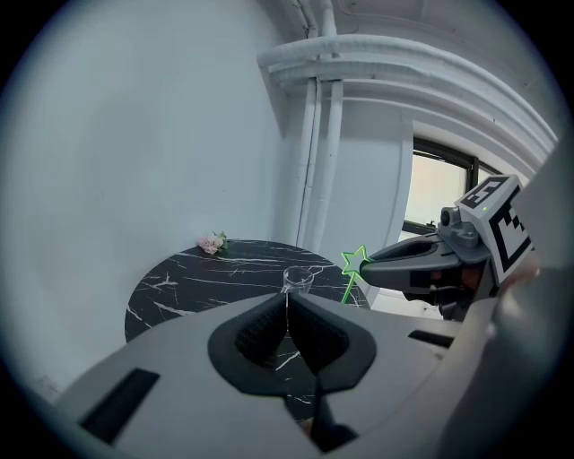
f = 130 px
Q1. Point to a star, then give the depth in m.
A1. (355,263), 1.15 m

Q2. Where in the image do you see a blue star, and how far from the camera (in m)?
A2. not in frame

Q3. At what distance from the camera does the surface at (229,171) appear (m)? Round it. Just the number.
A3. 0.76

